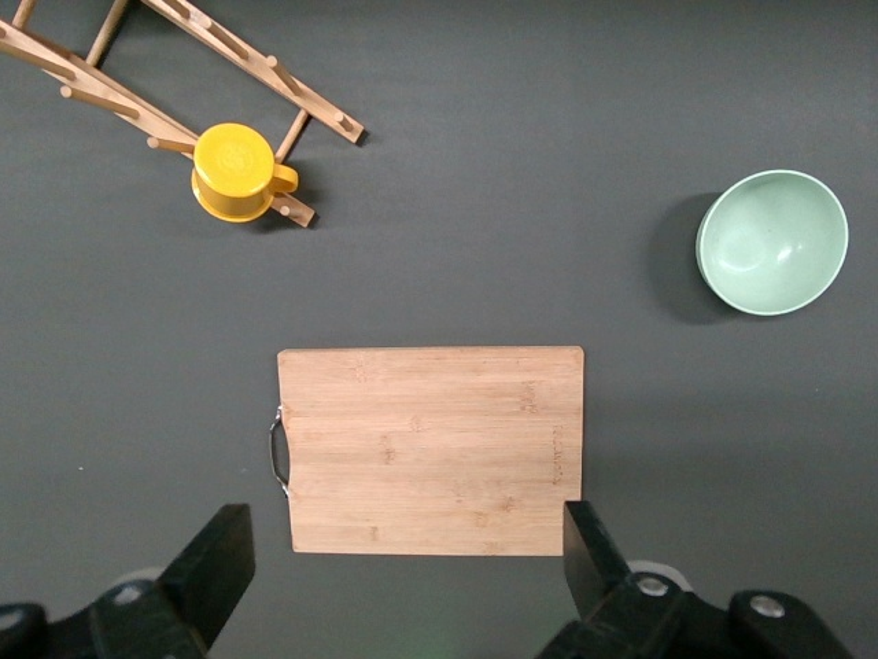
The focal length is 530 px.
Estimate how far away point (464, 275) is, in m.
0.57
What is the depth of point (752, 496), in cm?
58.7
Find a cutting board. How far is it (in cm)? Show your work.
Pixel: (428, 449)
Endpoints: (288, 451), (582, 451)
Span in the image = 582 - 288 = 294 px
Physical span: about 32.5 cm
Distance from the camera = focal length * physical span / span in the image = 530 * 32.5 / 294 = 58.6 cm
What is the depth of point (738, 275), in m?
0.54
